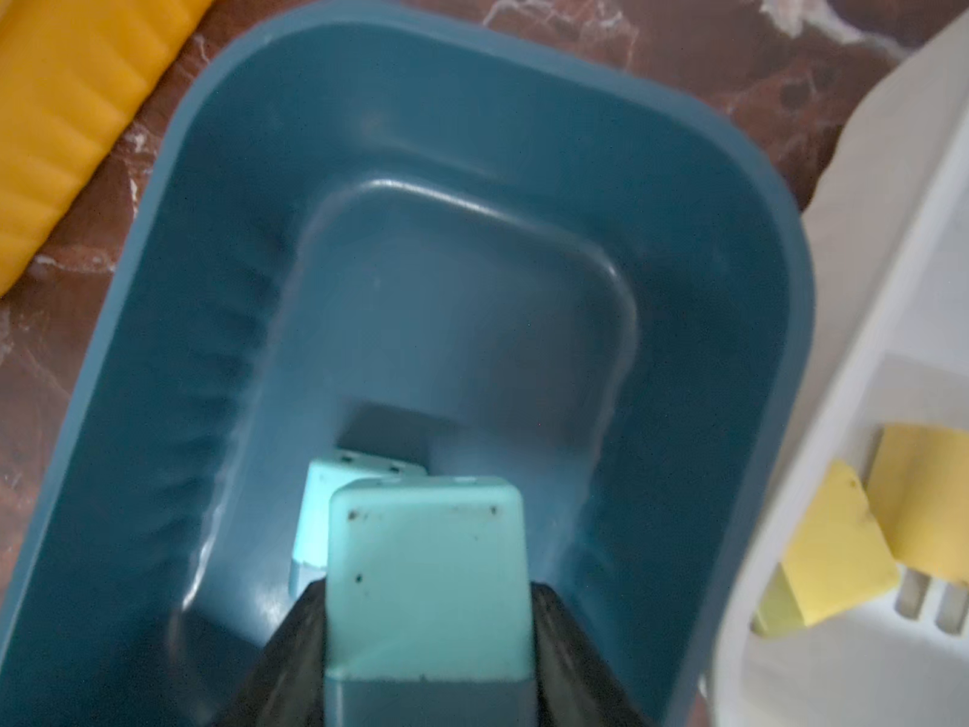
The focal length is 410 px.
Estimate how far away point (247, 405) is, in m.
0.165
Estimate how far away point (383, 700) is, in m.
0.076
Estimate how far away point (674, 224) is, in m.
0.118
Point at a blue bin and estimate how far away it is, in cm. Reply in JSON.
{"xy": [129, 377], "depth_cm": 11.6}
